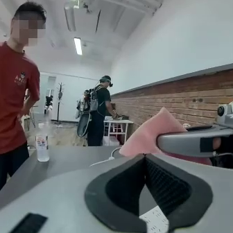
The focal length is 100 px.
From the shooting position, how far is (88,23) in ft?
6.650

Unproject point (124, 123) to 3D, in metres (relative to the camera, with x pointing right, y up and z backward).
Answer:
(0.167, -0.143, -2.255)

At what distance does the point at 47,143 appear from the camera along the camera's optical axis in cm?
56.9

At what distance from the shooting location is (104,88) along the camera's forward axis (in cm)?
210.0

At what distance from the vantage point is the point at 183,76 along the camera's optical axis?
0.804 m

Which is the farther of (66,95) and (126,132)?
(66,95)

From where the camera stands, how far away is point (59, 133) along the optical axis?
3557mm

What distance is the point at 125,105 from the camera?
2836 mm

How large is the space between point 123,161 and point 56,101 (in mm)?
5650

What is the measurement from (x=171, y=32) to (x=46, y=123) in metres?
5.234

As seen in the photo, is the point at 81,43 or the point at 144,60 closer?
the point at 144,60

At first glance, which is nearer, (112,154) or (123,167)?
(123,167)

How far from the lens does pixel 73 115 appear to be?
5.078 metres

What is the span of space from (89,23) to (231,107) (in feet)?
10.067

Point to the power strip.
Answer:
[155,226]

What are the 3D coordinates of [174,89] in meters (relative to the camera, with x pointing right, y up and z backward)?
(0.672, 0.304, -1.053)

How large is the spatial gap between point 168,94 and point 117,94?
2.488 metres

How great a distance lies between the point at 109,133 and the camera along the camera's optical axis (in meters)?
2.196
